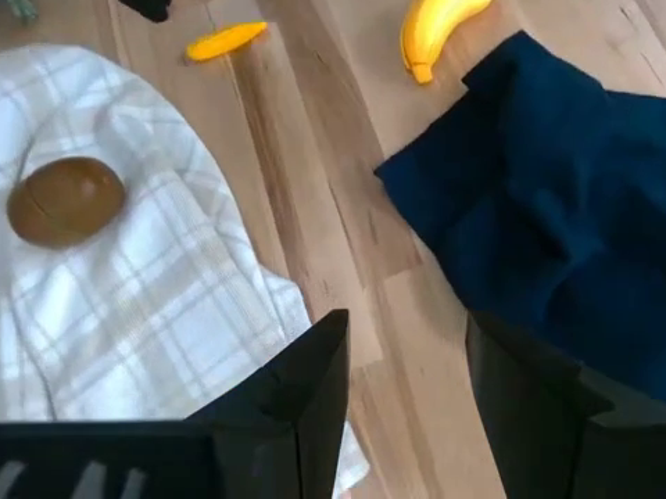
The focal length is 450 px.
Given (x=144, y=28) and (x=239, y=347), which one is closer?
(x=239, y=347)

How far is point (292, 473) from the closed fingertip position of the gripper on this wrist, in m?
0.057

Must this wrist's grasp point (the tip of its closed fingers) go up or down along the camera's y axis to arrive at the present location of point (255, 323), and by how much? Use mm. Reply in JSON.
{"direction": "down", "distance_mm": 25}

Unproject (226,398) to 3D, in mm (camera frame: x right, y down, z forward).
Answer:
(-15, 21, 65)

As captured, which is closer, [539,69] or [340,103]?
[539,69]

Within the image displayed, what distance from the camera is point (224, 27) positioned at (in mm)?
371

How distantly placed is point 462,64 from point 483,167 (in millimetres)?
90

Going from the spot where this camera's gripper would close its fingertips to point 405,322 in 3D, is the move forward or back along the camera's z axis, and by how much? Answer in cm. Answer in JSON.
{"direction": "forward", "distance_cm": 17.9}

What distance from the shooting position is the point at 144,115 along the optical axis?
1.125 feet

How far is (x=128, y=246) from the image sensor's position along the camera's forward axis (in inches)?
11.69

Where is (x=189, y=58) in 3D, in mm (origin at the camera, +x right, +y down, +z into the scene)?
(-113, -152, 367)

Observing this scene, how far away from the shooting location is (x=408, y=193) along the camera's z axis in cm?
30.5

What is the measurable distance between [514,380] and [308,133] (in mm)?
284

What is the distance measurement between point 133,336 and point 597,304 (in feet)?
0.927

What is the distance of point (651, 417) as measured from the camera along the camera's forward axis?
2.12 inches

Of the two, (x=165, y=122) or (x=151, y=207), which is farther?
(x=165, y=122)

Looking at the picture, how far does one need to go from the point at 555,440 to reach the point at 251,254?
0.251 metres

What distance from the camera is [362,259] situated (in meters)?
0.302

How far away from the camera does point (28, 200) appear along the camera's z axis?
27.6cm

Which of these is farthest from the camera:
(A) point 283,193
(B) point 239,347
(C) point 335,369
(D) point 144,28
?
(D) point 144,28

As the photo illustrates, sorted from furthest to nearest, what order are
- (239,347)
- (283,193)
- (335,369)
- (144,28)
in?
(144,28), (283,193), (239,347), (335,369)

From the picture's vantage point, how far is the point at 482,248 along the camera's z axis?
275 mm

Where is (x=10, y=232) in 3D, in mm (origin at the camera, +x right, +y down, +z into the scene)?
(-221, -12, 327)

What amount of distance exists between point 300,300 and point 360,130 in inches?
5.14

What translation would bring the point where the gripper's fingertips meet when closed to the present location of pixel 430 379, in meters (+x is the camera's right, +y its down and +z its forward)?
(0.041, 0.062, 0.167)

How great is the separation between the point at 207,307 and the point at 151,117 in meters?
0.157

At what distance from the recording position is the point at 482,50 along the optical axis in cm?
33.1
